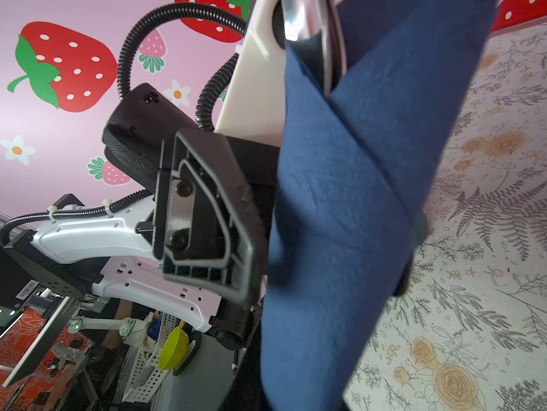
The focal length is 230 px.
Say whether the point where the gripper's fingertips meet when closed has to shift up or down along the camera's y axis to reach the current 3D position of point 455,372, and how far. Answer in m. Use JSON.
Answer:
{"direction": "down", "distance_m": 0.121}

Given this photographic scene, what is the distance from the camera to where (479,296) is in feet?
0.85

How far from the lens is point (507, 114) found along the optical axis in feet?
1.12

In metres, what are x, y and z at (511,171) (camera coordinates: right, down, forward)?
(0.326, -0.043, 0.298)

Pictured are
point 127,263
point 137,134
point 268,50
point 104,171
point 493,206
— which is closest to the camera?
point 268,50

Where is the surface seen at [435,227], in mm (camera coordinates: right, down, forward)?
(248, 32, 343)

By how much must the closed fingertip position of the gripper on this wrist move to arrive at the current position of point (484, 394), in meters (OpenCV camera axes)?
(0.205, 0.125, 0.125)

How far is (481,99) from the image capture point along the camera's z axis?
394mm

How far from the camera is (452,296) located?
28.2cm

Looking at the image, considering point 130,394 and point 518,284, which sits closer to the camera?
point 518,284

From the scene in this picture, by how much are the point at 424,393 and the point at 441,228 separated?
0.20m

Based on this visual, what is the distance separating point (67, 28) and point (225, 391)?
0.82 meters

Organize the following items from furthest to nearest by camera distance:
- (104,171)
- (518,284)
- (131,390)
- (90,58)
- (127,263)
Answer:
(131,390), (104,171), (90,58), (127,263), (518,284)

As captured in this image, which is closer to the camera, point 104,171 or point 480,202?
point 480,202

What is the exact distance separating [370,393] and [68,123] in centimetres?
78.2

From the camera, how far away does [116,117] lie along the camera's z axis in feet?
0.54

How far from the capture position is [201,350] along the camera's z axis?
2.317 feet

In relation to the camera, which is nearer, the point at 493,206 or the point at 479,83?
the point at 493,206

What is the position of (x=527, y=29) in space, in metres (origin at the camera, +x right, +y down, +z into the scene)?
(0.463, -0.300, 0.391)

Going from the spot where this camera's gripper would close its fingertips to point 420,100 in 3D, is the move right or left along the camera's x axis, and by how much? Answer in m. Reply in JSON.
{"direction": "right", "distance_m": 0.028}

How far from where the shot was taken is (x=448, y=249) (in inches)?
12.30

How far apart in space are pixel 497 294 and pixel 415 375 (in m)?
0.13

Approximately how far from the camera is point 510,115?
338 mm

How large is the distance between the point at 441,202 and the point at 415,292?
0.466 ft

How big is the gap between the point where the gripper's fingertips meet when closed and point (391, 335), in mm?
297

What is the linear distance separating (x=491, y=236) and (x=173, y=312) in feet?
1.57

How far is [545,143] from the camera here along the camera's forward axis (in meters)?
0.28
